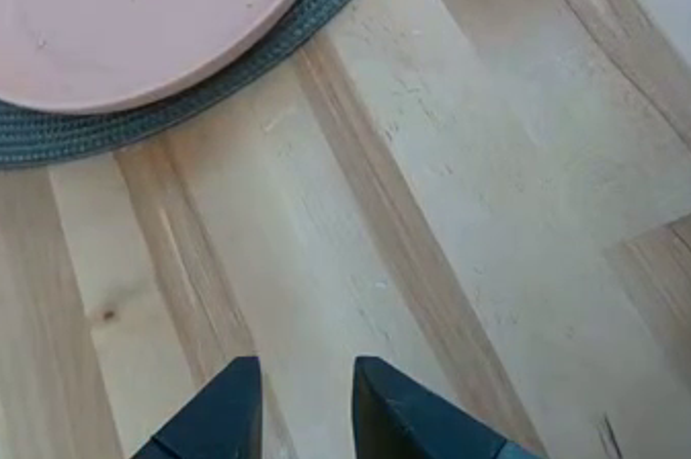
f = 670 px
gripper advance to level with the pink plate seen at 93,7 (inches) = 8.6
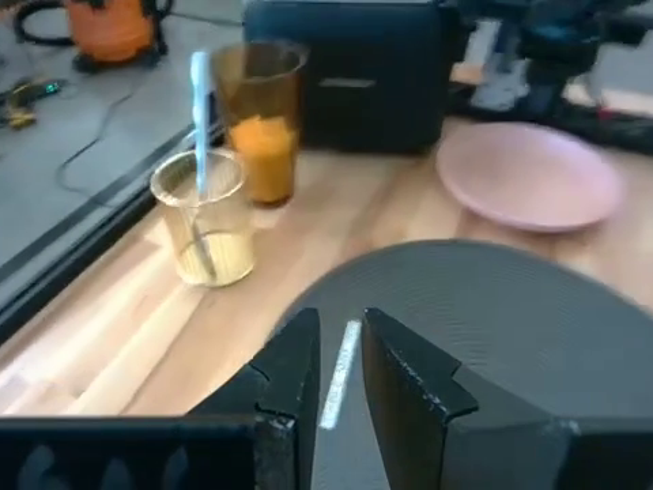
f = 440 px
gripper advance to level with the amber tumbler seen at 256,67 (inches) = 14.9
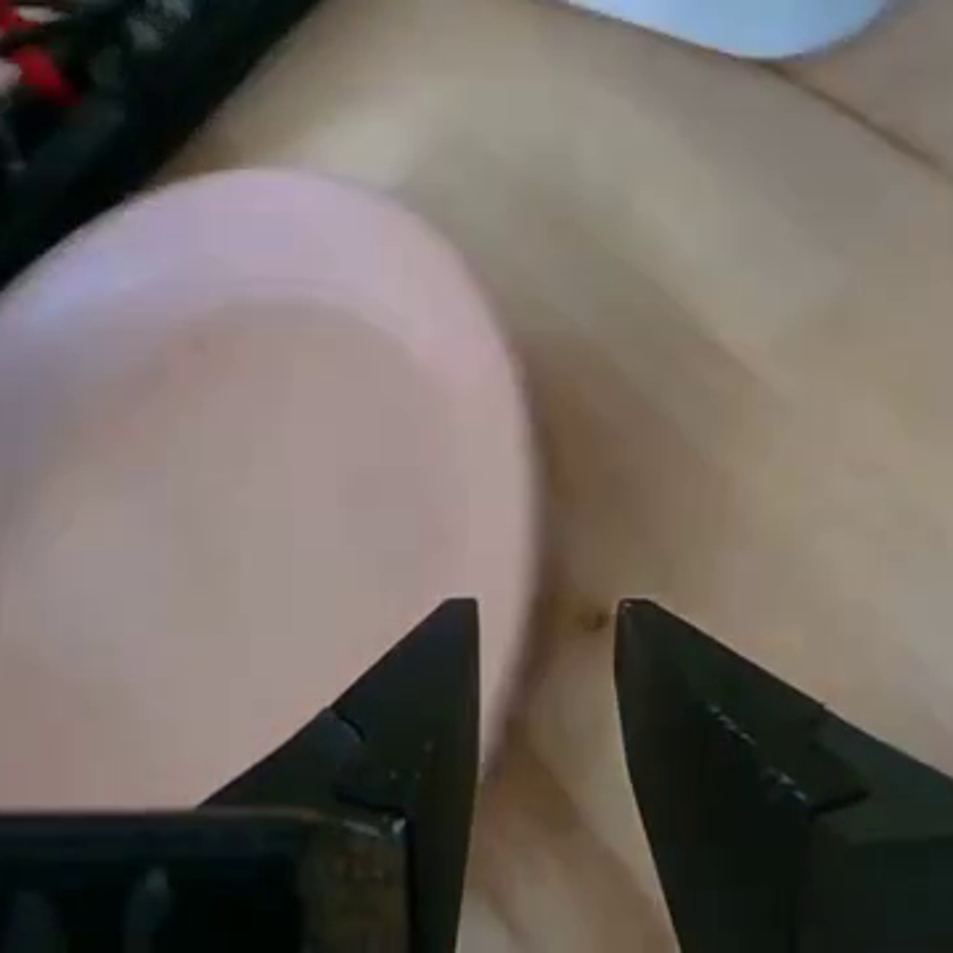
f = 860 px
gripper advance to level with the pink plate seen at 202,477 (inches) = 4.3
